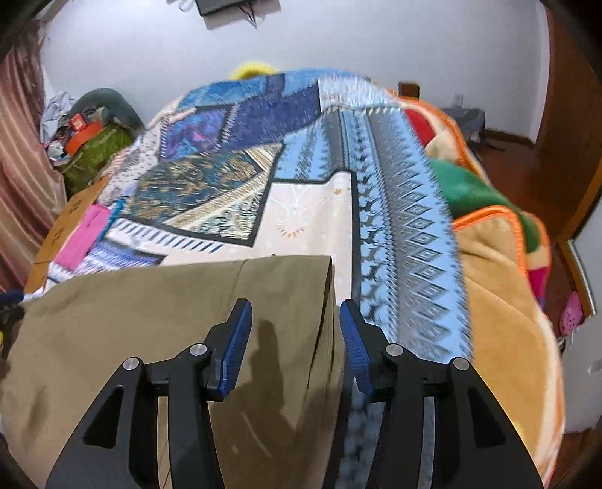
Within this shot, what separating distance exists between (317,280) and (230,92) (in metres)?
0.57

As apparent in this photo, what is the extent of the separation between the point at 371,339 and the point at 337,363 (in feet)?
0.20

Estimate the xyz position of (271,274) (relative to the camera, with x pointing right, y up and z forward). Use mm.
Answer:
(-16, -18, 166)

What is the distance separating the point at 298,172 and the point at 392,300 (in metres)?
0.17

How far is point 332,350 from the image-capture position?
0.445 ft

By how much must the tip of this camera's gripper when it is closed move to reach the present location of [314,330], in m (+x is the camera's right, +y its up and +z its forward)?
(0.011, -0.014, 0.010)

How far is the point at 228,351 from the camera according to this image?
77mm

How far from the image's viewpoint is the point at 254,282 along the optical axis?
0.16 m

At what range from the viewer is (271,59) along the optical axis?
96.6cm

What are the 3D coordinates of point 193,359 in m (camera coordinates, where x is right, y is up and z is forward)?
(-0.035, -0.038, 0.069)

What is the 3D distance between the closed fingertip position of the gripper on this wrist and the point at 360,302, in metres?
0.06

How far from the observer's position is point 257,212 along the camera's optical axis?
226 mm

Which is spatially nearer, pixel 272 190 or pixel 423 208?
pixel 423 208

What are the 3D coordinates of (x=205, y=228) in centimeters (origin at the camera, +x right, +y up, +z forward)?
(-8.6, 2.1, 21.7)

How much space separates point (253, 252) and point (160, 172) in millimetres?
180

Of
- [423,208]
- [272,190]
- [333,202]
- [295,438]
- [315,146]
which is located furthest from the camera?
[315,146]

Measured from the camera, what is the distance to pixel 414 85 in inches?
21.57

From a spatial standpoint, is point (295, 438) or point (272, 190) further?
point (272, 190)

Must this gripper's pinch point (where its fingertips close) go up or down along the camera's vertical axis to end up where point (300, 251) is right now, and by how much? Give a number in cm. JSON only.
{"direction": "up", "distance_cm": 3.5}

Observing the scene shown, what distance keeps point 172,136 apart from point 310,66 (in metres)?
1.00

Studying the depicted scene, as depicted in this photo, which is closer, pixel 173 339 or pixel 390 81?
pixel 173 339

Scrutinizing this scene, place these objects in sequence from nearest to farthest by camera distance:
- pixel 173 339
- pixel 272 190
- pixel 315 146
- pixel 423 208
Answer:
1. pixel 173 339
2. pixel 423 208
3. pixel 272 190
4. pixel 315 146

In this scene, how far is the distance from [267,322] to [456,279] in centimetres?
13.8

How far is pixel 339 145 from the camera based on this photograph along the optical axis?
0.808 ft

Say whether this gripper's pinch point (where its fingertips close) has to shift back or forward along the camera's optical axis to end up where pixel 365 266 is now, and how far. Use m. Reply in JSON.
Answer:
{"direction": "forward", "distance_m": 0.044}

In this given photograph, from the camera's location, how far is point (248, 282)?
0.16m

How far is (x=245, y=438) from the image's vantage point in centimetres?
9.7
